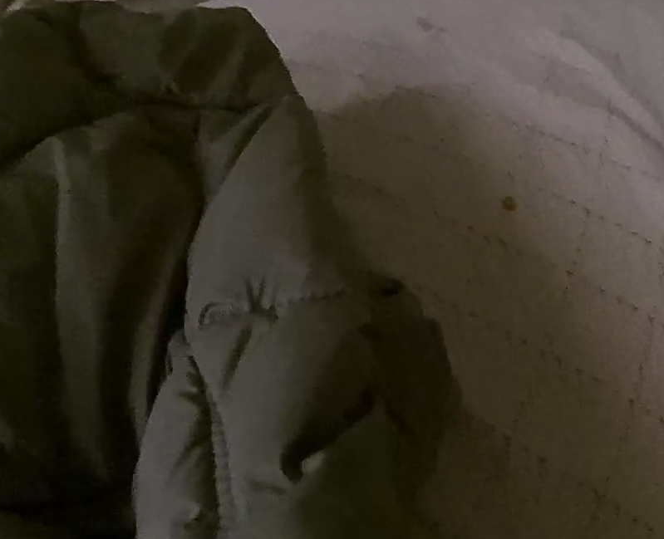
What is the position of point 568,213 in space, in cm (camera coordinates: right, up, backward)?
(8.5, 2.5, -17.2)

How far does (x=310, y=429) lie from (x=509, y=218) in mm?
123

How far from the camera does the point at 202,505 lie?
77 millimetres

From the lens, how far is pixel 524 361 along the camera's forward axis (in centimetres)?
14.5

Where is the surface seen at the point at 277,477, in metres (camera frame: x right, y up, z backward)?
(-0.008, -0.033, -0.077)

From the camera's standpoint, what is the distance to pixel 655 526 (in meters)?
0.109

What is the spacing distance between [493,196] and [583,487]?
103mm

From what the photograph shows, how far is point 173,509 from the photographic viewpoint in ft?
0.254

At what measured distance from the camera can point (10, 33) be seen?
5.25 inches

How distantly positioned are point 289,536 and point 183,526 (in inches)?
0.76

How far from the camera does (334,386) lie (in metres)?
0.088

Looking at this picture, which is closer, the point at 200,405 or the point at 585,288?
the point at 200,405

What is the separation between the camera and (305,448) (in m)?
0.081

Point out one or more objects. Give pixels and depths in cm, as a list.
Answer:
- bed (642, 296): 14.9 cm

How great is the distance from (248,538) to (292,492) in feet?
0.034

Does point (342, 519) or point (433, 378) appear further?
point (433, 378)

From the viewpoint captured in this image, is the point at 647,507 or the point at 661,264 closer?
the point at 647,507

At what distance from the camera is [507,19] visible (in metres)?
0.256
